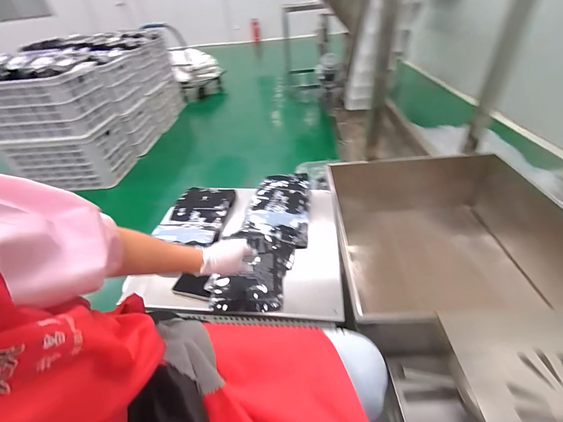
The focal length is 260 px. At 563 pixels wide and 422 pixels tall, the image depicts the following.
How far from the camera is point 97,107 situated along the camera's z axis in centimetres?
153.5

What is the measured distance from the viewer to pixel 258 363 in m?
0.383

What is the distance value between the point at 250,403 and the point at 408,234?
3.465ft

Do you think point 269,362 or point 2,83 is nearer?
point 269,362

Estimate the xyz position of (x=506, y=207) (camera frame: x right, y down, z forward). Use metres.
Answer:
(0.978, -0.017, 1.141)

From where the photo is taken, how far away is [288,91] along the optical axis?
2663 millimetres

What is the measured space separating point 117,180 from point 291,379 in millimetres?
1731

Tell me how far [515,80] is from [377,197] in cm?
76.6

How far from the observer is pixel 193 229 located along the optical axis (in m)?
0.788

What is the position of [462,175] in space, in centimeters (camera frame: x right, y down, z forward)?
(82.7, -16.2, 120.0)

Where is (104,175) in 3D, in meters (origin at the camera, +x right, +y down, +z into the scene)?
(-1.095, -0.216, 1.618)

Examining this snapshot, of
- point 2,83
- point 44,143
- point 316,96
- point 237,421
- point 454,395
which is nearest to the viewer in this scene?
point 237,421

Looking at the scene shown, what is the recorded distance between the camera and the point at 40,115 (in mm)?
1317

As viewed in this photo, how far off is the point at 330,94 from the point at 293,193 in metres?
1.611

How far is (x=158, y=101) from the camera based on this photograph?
2.111m

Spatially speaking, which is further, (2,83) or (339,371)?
(2,83)

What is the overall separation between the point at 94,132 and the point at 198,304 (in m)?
1.332

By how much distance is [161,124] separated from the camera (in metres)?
2.177

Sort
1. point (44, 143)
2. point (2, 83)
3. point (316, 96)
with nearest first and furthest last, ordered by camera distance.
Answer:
point (2, 83)
point (44, 143)
point (316, 96)

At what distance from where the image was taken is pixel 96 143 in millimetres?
1476

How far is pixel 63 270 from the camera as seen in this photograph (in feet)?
0.786

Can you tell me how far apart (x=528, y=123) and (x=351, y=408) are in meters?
1.569

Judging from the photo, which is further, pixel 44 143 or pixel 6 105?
pixel 44 143
